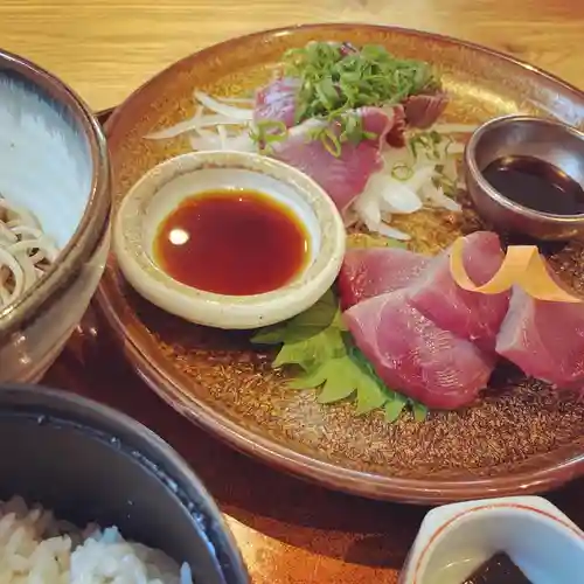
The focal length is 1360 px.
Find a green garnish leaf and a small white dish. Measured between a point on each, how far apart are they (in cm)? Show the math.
Green garnish leaf: pixel (331, 362), depth ~ 51.8 cm
Small white dish: pixel (226, 176), depth ~ 56.7 cm
Gap across the image ~ 8.6 cm
Depth gap = 56.7 - 51.8 = 4.9 cm
Straight-line distance = sqrt(gap across the image**2 + depth gap**2) = sqrt(8.6**2 + 4.9**2) = 9.9 cm
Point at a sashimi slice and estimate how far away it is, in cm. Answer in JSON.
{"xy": [417, 353], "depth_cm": 51.2}
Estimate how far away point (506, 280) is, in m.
0.509
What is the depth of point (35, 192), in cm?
47.9
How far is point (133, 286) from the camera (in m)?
0.519
